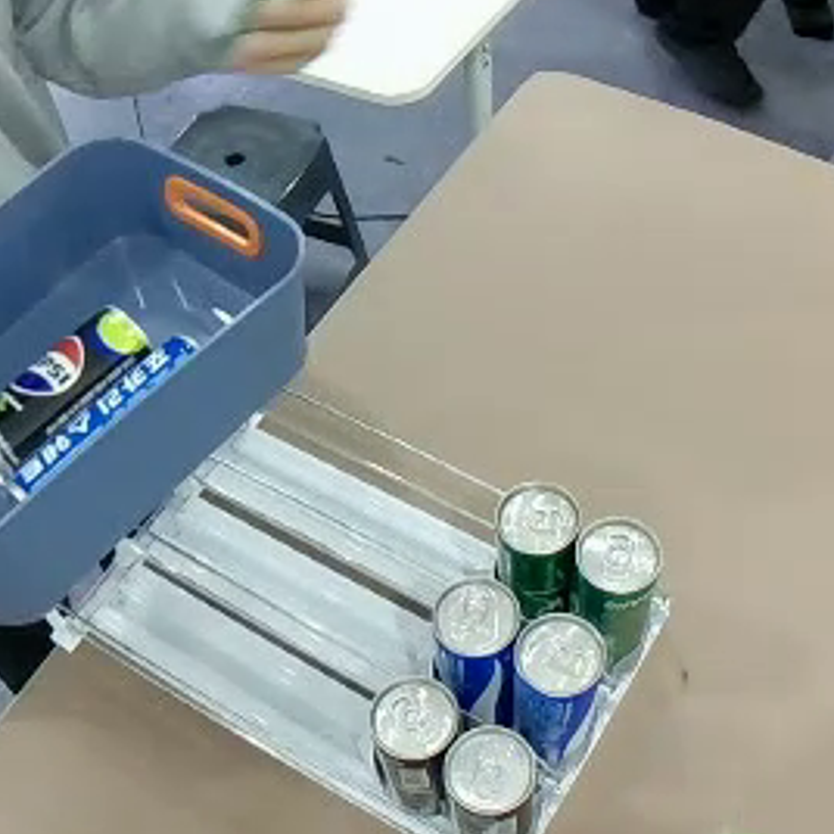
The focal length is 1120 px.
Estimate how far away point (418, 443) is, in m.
0.876
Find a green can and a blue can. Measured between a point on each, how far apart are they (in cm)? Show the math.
Green can: at (536, 511), depth: about 67.4 cm
Blue can: at (558, 658), depth: about 62.2 cm
Difference in the image plane: about 8.3 cm
Depth difference = 67.4 - 62.2 = 5.2 cm
Straight-line distance = sqrt(difference in the image plane^2 + depth difference^2) = sqrt(8.3^2 + 5.2^2) = 9.8 cm
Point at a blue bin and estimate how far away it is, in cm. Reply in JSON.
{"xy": [129, 228], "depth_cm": 76.0}
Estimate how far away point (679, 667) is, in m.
0.763
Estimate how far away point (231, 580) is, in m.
0.819
